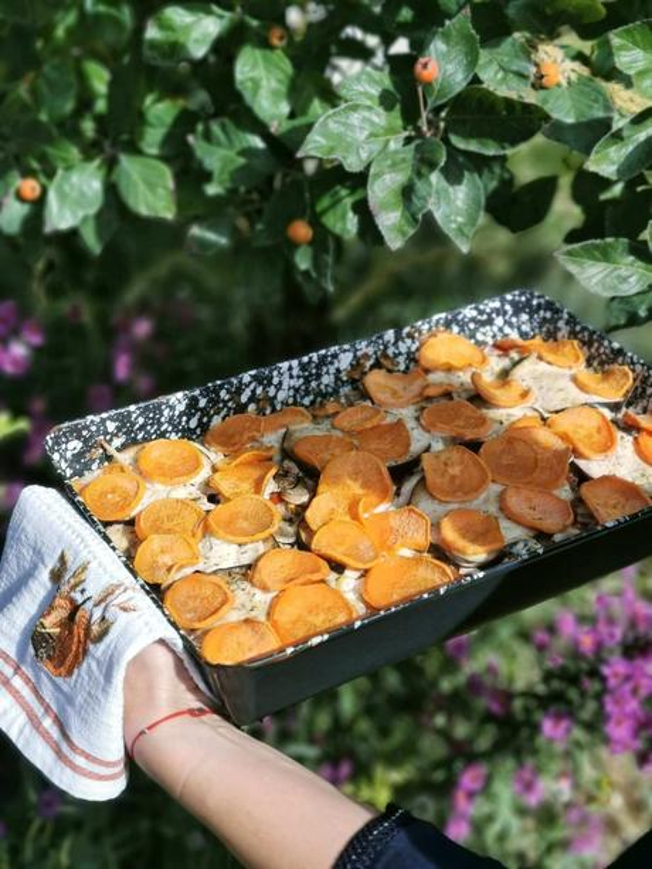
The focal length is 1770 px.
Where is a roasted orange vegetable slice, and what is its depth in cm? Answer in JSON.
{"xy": [403, 579], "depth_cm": 118.7}
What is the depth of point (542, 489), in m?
1.270
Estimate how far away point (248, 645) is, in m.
1.139
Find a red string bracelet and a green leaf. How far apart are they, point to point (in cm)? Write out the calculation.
Red string bracelet: at (169, 718), depth ≈ 113.8 cm
Green leaf: at (403, 189), depth ≈ 132.2 cm
Offset in the image plane ≈ 39.9 cm
Depth offset = 132.2 - 113.8 = 18.4 cm
Total distance = √(offset in the image plane² + depth offset²) = √(39.9² + 18.4²) = 43.9 cm
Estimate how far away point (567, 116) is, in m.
1.344
